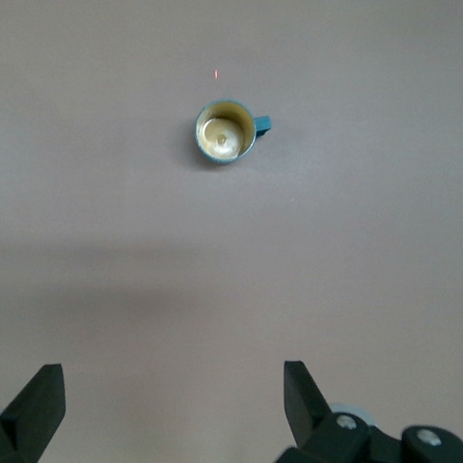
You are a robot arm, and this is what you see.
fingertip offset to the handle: 10.6 cm right, 17.5 cm up, 40.0 cm forward
